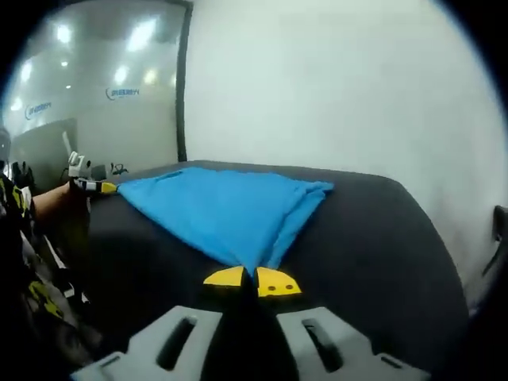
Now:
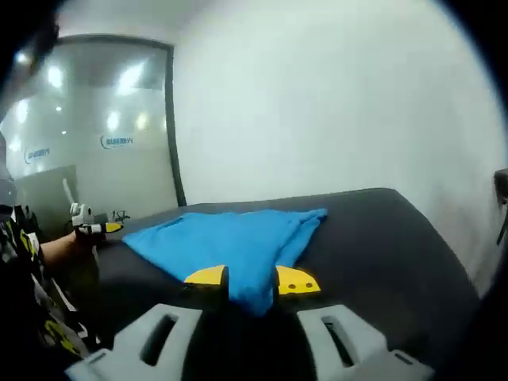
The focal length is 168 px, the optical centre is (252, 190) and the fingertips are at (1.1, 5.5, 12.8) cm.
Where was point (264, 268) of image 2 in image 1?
[269, 234]
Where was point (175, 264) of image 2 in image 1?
[171, 218]
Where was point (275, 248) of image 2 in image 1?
[280, 215]
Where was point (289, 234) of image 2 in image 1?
[294, 202]
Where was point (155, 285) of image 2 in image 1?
[146, 240]
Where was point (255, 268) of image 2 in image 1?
[261, 230]
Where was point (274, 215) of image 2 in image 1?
[279, 180]
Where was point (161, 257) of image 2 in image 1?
[157, 210]
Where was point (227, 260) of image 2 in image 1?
[229, 220]
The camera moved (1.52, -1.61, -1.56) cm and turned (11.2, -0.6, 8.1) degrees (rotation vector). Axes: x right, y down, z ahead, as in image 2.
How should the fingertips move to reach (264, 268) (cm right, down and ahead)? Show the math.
Match in image 1: (269, 234)
Lens distortion: small
With the camera's turn undone = (269, 234) rotated by (-11.2, 0.6, -8.1) degrees = (281, 268)
Shift in x = 281 - 264 = 17 px
Pixels from centre = 281 - 252 = 29 px
Depth = (focal length × move right - pixels from centre × move ahead) / shift = (168 × 1.52 - 29 × (-1.56)) / 17 = (255.36 - (-45.24)) / 17 = 300.6 / 17 = 17.7 cm
Right of the camera ≈ 1.4 cm
Down from the camera ≈ 9.0 cm
Offset = (right, down, depth) - fingertips = (1.4, 9.0, 17.7) - (1.1, 5.5, 12.8) = (0.3, 3.5, 4.9) cm
Would the fingertips close on that exact spot? no
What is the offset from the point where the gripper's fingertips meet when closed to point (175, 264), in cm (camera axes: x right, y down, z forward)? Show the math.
Match in image 1: (171, 218)
Lens distortion: too large to triangulate
Depth by eye ≈ 21.7 cm
Right of the camera ≈ -11.6 cm
Down from the camera ≈ 11.3 cm
Offset = (right, down, depth) - fingertips = (-11.6, 11.3, 21.7) - (1.1, 5.5, 12.8) = (-12.7, 5.8, 8.9) cm
Would the fingertips close on that exact spot? no
